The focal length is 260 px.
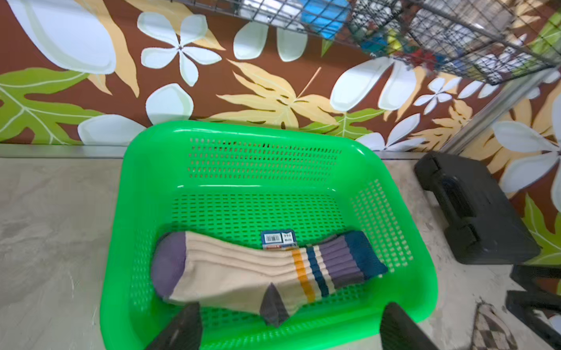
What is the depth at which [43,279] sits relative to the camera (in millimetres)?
294

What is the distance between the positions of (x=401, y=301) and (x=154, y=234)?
31.4 centimetres

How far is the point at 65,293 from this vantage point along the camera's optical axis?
293 millimetres

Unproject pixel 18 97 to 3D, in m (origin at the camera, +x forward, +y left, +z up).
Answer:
(0.340, 0.318, 0.089)

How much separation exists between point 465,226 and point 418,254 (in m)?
0.210

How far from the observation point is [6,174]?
0.340 meters

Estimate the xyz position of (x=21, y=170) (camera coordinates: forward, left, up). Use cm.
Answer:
(34.9, 32.2, 0.6)

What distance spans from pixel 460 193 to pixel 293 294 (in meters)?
0.421

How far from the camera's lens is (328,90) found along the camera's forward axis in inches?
17.96

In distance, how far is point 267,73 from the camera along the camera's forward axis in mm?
399

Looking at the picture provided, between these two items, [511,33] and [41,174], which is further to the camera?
[511,33]

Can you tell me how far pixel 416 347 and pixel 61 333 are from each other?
0.339m

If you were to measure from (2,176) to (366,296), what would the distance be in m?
0.495

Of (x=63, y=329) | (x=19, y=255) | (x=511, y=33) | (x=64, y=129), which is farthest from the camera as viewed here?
(x=511, y=33)

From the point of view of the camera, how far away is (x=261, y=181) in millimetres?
438

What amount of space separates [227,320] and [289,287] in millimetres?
83

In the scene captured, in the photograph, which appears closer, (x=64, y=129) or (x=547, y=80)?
(x=64, y=129)

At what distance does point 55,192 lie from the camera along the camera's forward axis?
1.135 feet

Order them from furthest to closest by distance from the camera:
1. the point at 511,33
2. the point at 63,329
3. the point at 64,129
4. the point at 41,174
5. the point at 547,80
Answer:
the point at 547,80 > the point at 511,33 > the point at 64,129 > the point at 41,174 > the point at 63,329

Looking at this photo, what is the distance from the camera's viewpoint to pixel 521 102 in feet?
1.925

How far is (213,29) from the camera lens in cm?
33.0

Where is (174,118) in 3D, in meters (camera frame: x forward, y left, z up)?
(0.421, 0.163, 0.083)

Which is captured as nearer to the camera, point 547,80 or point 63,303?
point 63,303
